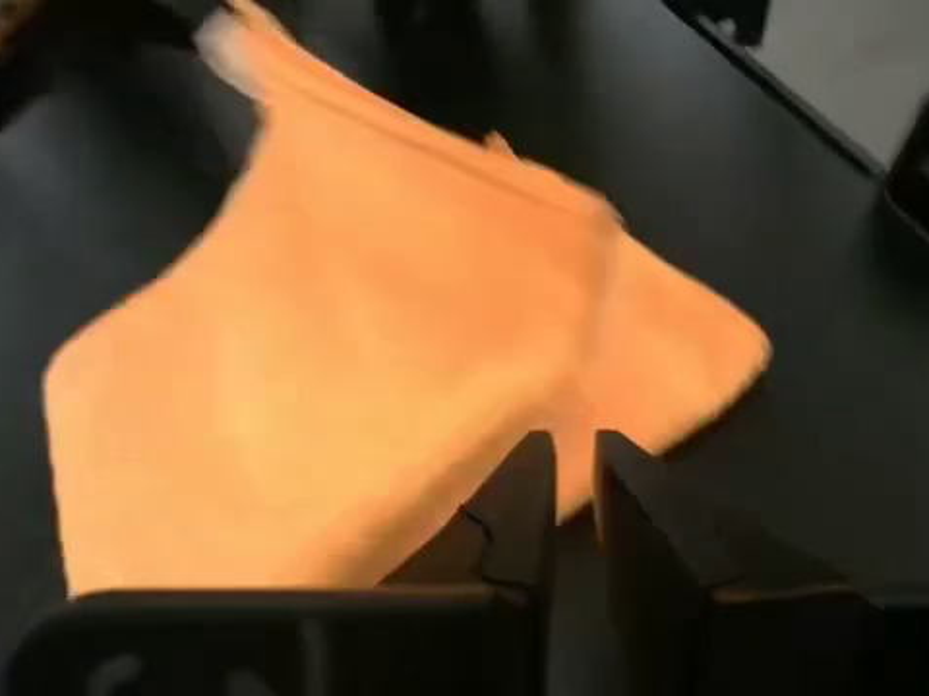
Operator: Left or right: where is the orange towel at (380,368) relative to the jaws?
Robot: left
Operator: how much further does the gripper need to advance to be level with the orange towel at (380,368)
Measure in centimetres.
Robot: 8.7
